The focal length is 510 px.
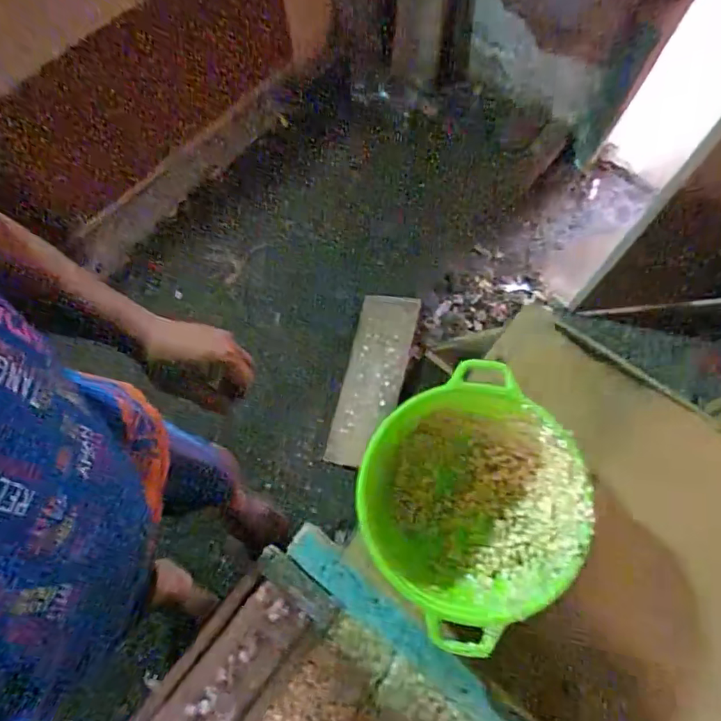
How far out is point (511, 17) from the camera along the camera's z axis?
1.40m

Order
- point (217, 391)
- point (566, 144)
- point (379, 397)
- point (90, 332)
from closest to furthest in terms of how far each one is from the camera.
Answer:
point (90, 332)
point (217, 391)
point (379, 397)
point (566, 144)

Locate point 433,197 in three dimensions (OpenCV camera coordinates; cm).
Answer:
(24.7, -54.9, 171.9)

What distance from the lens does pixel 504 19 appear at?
4.680ft

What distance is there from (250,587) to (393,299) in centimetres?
112.2

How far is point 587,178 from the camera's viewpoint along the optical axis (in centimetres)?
180.7

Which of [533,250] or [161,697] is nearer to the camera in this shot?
[161,697]

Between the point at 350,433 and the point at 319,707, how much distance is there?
95.1 centimetres

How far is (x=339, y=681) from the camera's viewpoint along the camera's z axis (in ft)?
1.48

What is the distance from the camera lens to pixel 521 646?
546 mm

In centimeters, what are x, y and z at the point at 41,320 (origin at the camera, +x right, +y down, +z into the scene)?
(-28.9, -3.6, 46.3)

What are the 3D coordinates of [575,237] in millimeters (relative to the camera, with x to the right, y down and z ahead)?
(738, -421, 1752)

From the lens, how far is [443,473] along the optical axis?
559 mm

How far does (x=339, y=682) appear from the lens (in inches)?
17.77

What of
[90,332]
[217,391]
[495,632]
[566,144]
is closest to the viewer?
[495,632]

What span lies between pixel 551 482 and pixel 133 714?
0.45 metres

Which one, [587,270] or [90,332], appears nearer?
[90,332]

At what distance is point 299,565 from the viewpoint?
49.4 centimetres

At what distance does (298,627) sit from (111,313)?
0.35 meters

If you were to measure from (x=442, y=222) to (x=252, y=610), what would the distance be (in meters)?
1.52

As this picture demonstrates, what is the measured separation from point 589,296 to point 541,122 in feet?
2.00

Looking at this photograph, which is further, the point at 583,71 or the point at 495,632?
the point at 583,71

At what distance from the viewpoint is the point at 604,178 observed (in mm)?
1841
